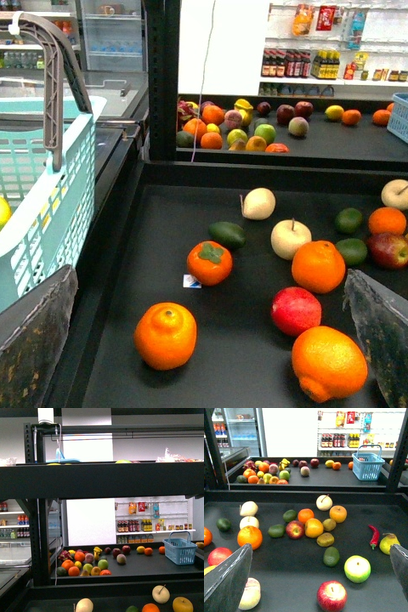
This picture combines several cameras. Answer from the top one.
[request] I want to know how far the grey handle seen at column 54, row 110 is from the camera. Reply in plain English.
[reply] The depth of the grey handle seen at column 54, row 110 is 10.8 in.
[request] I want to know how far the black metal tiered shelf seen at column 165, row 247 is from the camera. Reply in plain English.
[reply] The depth of the black metal tiered shelf seen at column 165, row 247 is 29.1 in.
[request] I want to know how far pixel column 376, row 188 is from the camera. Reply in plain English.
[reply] The depth of pixel column 376, row 188 is 39.3 in.
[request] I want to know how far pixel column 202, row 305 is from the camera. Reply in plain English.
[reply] The depth of pixel column 202, row 305 is 23.8 in.
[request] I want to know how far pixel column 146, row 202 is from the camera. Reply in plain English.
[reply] The depth of pixel column 146, row 202 is 35.4 in.
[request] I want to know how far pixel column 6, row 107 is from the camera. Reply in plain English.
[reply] The depth of pixel column 6, row 107 is 18.8 in.
